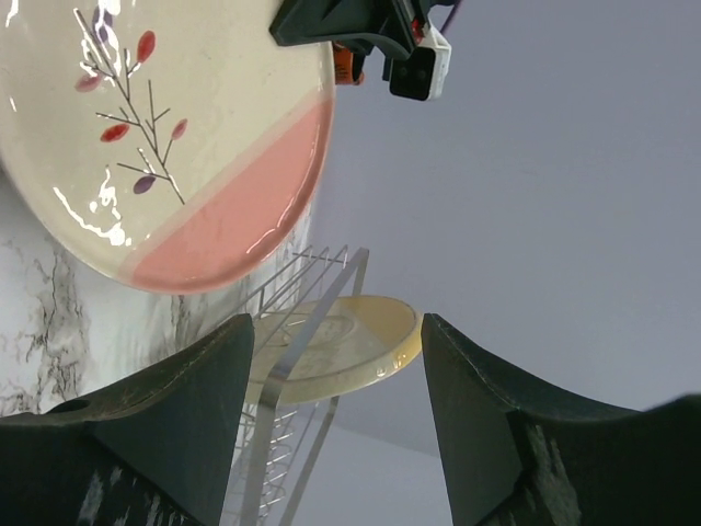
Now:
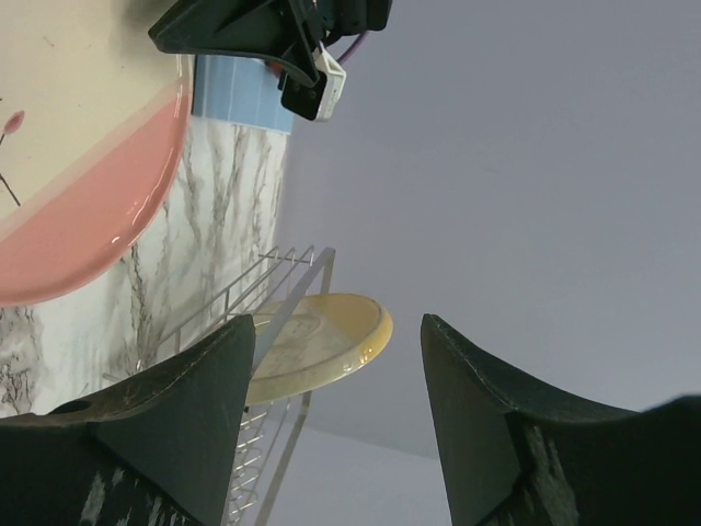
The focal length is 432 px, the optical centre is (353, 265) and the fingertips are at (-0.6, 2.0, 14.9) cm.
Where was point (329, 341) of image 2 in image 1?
[362, 344]
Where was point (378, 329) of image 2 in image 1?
[412, 334]
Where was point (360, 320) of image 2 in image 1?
[395, 324]
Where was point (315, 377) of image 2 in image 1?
[349, 381]
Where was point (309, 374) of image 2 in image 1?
[342, 377]
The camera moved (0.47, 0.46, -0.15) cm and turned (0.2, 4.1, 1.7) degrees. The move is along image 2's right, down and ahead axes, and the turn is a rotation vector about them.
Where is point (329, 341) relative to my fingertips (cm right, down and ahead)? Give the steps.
Same point in image 1: (362, 344)
Lens distortion: small
Corrected for the turn = (362, 344) rotated by (-0.2, -4.1, -1.7) degrees = (333, 346)
Shift in y = 346 − 341 = 5 px, too small to triangulate
Estimated depth ≈ 37.4 cm
Right of the camera = (x − centre x) × depth / focal length = (329 − 353) × 37.4 / 432 = -2.1 cm
Down from the camera = (y − centre y) × depth / focal length = (341 − 265) × 37.4 / 432 = 6.6 cm
From the fingertips = (right, down, depth) − fingertips = (-2.1, 6.6, 37.4) − (-0.6, 2.0, 14.9) = (-1.5, 4.6, 22.5) cm
Between the fingers? no
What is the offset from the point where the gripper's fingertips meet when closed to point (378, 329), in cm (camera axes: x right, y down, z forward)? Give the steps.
Same point in image 1: (412, 334)
Lens distortion: small
Corrected for the turn = (412, 334) rotated by (-0.2, -4.1, -1.7) degrees = (383, 334)
Shift in x = 383 − 378 = 5 px, too small to triangulate
Estimated depth ≈ 38.7 cm
Right of the camera = (x − centre x) × depth / focal length = (378 − 353) × 38.7 / 432 = 2.2 cm
Down from the camera = (y − centre y) × depth / focal length = (329 − 265) × 38.7 / 432 = 5.7 cm
From the fingertips = (right, down, depth) − fingertips = (2.2, 5.7, 38.7) − (-0.6, 2.0, 14.9) = (2.8, 3.7, 23.8) cm
Between the fingers? no
